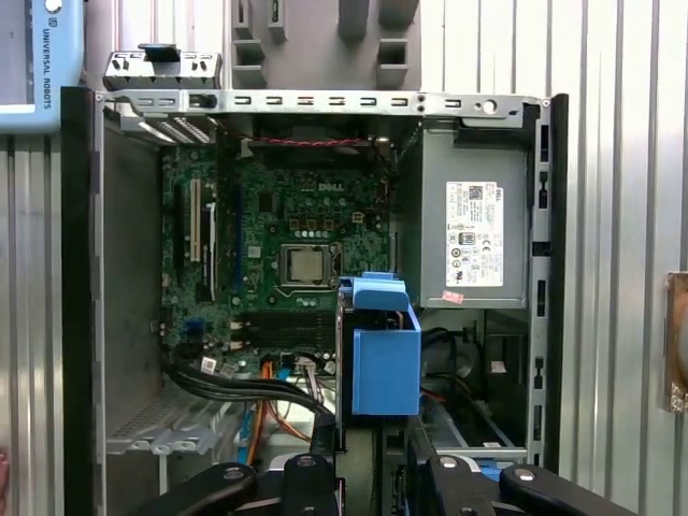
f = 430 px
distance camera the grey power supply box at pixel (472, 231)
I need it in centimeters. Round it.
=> about 32 centimeters
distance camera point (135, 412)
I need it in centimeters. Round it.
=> about 39 centimeters
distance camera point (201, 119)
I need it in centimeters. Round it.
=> about 35 centimeters
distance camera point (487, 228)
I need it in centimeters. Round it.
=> about 31 centimeters
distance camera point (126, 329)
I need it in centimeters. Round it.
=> about 39 centimeters
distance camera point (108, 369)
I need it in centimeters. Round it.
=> about 34 centimeters
